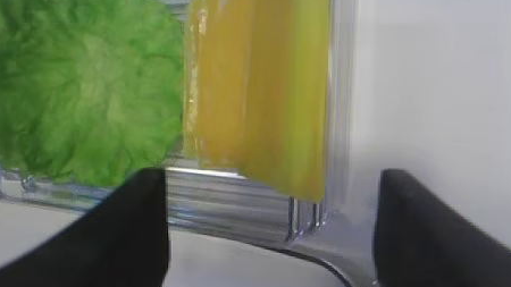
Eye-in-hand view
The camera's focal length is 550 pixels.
### Which has fewer pixel columns between it and the image's left edge: the lettuce at (x=66, y=85) or the cheese at (x=258, y=90)?
the lettuce

### For the lettuce at (x=66, y=85) to have a larger x coordinate than the cheese at (x=258, y=90), which way must the x-axis increase across the image: left or right?
left

